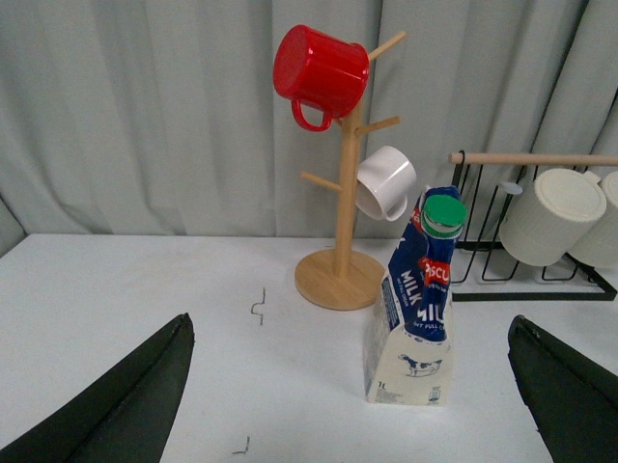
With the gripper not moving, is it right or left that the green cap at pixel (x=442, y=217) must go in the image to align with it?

left

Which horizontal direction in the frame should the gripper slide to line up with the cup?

right

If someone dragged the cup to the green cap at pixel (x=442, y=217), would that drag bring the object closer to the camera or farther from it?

closer

